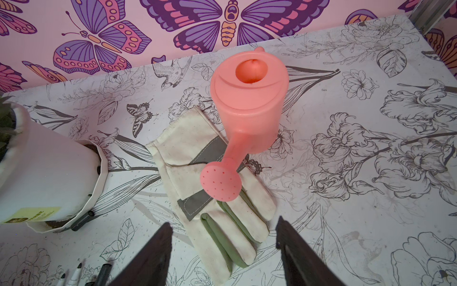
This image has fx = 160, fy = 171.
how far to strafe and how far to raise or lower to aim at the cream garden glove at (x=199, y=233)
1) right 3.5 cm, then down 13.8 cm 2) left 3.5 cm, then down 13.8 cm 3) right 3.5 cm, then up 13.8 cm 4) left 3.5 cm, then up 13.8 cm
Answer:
2
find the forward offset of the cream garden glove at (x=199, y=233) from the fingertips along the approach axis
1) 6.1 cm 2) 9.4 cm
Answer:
2
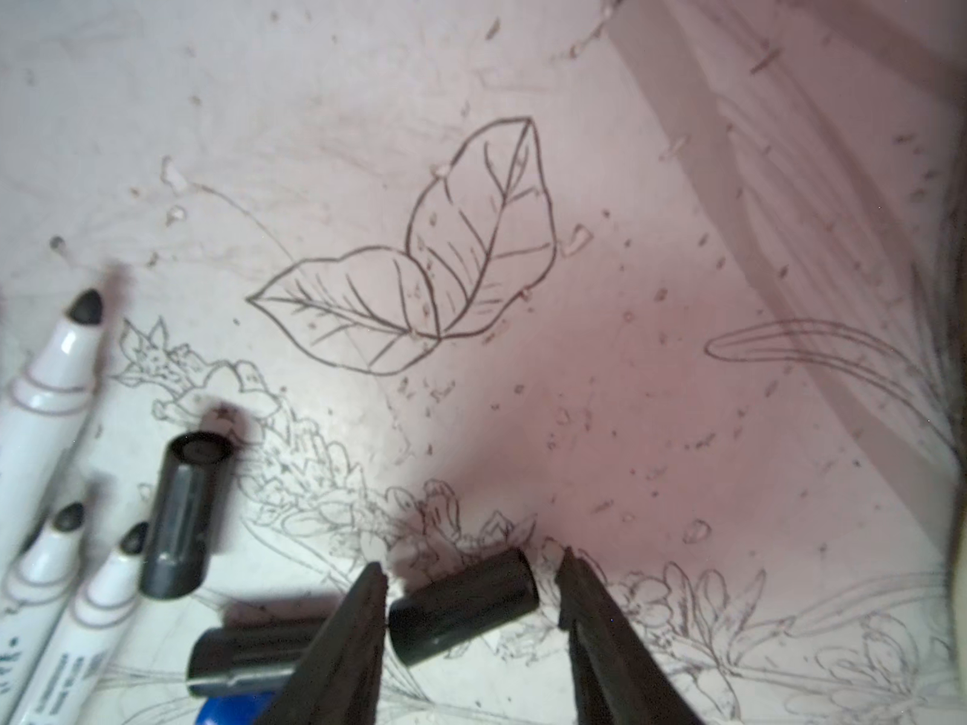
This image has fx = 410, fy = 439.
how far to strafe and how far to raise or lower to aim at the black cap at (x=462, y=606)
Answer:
Left 0.1 cm, then down 0.5 cm.
